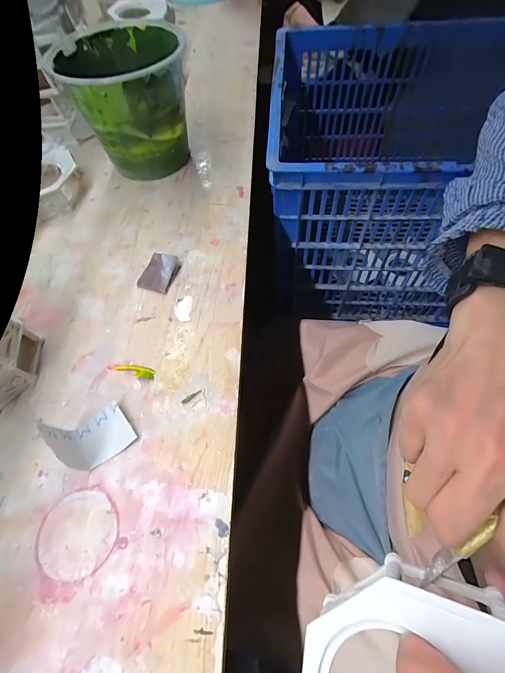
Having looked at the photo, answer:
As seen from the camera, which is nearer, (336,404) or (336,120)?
(336,404)

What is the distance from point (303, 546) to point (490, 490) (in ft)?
0.936

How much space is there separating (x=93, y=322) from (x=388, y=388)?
358mm

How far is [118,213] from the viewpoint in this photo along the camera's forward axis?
454 millimetres

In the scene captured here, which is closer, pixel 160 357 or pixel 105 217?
pixel 160 357

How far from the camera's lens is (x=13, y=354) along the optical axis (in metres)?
0.302

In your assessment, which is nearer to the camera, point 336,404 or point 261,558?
point 261,558

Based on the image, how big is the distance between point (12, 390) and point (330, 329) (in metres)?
0.400

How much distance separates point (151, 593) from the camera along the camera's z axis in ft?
0.789

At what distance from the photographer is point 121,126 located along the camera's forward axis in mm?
401

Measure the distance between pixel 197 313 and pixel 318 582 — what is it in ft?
1.024

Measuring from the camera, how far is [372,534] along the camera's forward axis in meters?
0.342

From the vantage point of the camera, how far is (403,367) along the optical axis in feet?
1.419

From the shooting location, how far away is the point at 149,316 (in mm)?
362

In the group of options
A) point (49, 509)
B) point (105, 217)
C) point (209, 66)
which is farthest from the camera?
point (209, 66)

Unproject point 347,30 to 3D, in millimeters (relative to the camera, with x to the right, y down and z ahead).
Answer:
(196, -631, 669)

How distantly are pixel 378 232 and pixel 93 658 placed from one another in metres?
0.622

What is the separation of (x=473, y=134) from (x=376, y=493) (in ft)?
3.109

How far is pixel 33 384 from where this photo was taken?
1.080ft

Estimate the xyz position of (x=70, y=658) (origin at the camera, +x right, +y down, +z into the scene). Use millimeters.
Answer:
(-126, 224, 226)

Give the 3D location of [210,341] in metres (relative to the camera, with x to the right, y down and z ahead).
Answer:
(-0.045, 0.006, 0.342)

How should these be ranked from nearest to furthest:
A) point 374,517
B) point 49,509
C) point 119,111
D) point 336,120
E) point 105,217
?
point 49,509, point 374,517, point 119,111, point 105,217, point 336,120

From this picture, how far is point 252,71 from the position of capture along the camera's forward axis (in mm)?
603
